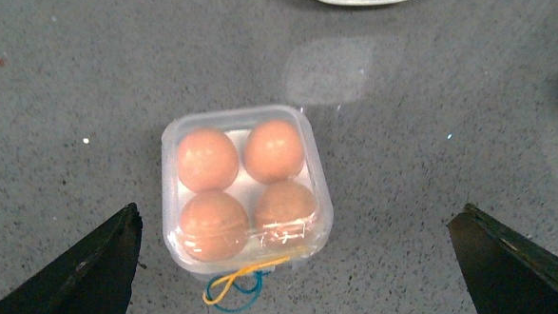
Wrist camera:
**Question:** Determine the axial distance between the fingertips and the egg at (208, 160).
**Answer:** roughly 120 millimetres

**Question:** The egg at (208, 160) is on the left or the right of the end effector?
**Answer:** left

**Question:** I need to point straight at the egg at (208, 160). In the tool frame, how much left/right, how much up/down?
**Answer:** left by 42 millimetres / down by 60 millimetres

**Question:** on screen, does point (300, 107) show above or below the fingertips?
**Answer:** above

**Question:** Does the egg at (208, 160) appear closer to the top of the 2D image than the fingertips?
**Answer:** yes

